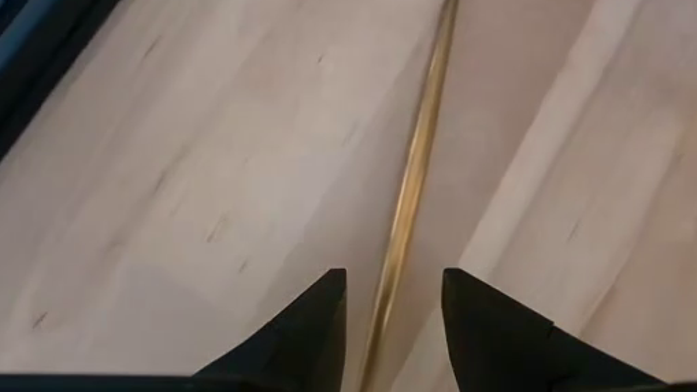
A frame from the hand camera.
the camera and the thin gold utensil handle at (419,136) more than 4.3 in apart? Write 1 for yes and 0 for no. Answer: 1
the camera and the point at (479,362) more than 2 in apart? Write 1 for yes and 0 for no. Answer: 1
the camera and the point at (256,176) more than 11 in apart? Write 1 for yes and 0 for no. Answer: 0
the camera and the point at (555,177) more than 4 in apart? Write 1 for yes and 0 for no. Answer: 1
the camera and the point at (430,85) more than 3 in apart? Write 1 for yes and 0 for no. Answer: 1
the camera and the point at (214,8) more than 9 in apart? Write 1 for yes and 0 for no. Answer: 0
